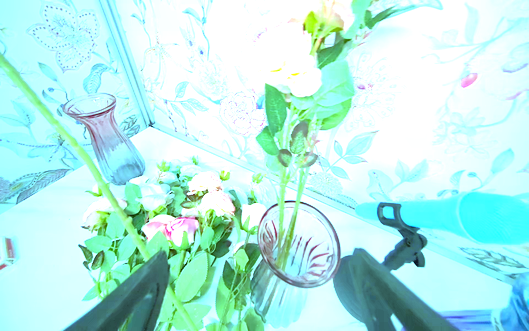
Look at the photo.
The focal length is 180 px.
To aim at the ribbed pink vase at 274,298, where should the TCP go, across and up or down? Right 22 mm, then down 199 mm
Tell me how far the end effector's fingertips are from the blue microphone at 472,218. 227 mm
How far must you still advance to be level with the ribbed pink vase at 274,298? 92 mm
